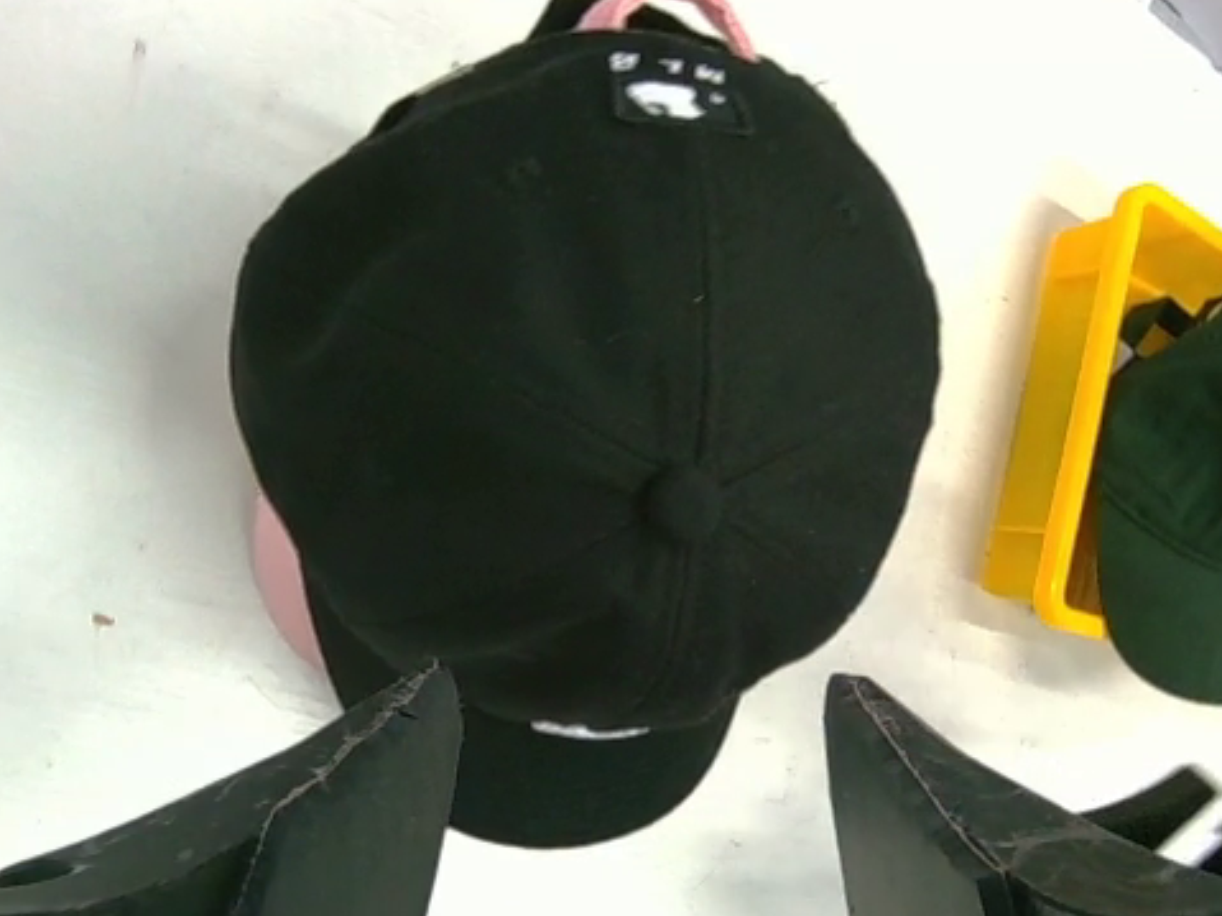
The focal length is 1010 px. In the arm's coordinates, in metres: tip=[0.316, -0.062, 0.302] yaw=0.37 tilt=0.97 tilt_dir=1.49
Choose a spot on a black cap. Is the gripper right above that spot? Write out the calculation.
Black cap: at (582, 358)
Going straight down, the gripper lands at: (420, 637)
Gap right in the image ≈ 0.018 m
Gap up in the image ≈ 0.060 m
Image right, in the arm's axes = (cos(yaw), sin(yaw)) = (cos(0.37), sin(0.37)) = (0.932, 0.362)
Image up, in the arm's axes = (-sin(yaw), cos(yaw)) = (-0.362, 0.932)
Move = gap right × image right + gap up × image up = 0.018 × (0.932, 0.362) + 0.060 × (-0.362, 0.932) = (-0.005, 0.062) m
Target = tip + move = (0.316, -0.062) + (-0.005, 0.062) = (0.311, 0.000) m
Distance to move = √((-0.005)² + 0.062²) = 0.062 m
Lined up (within 0.02 m)? 0.062 ≥ 0.02, so no
